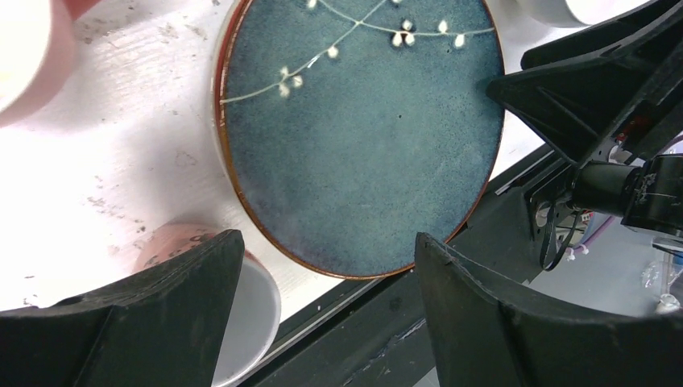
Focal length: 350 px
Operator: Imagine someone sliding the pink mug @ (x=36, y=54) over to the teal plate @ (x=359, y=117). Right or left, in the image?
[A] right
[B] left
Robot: [A] right
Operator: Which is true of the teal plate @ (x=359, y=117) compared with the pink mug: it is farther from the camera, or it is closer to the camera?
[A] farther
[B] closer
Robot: [A] farther
